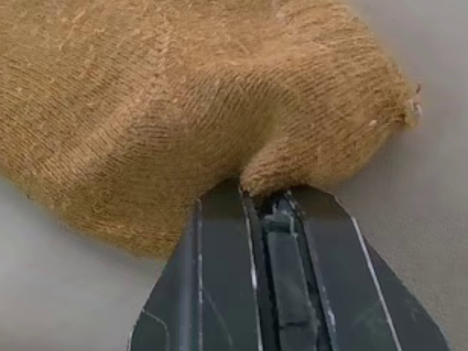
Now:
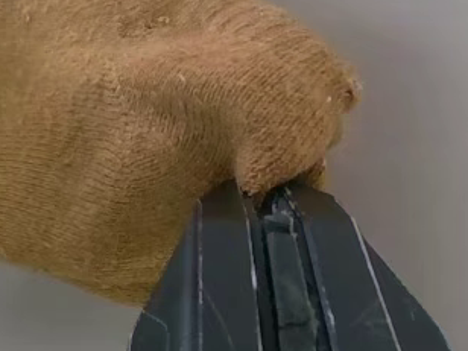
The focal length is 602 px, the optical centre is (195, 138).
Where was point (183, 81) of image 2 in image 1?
moved
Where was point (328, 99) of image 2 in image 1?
moved
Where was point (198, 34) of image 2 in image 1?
moved
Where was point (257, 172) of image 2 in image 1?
moved
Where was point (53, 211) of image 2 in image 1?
moved
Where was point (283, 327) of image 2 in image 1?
on the gripper
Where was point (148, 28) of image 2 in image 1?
moved
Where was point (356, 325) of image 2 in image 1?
on the gripper
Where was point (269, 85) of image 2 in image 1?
moved
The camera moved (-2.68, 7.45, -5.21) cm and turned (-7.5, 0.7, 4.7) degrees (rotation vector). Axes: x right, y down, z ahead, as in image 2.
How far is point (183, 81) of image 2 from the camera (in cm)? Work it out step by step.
Match in image 1: it moved, so can't triangulate
Depth ≈ 9.3 cm
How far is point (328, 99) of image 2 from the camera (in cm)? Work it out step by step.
Match in image 1: it moved, so can't triangulate
Depth ≈ 9.1 cm
